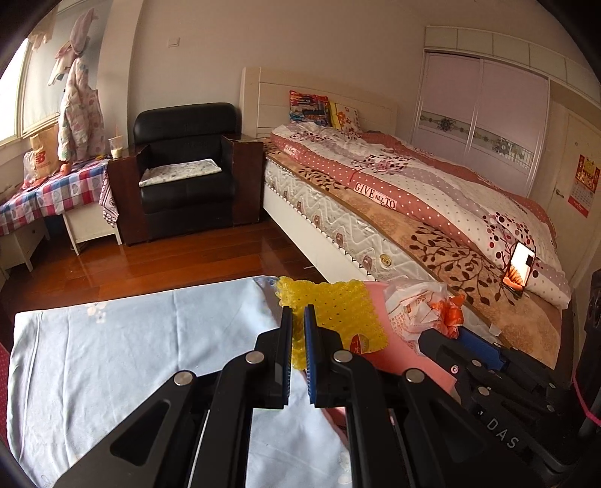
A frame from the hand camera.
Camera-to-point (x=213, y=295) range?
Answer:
0.332 m
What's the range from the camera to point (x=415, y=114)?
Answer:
2.406 m
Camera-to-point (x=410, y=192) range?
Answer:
0.628 m
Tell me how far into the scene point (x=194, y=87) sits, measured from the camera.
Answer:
1.333 m
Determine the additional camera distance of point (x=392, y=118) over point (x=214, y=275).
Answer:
1.114 m
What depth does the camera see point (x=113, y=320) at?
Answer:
0.256 m
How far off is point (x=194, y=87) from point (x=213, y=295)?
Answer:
1.847 m
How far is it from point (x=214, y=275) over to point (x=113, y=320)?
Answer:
0.848 m
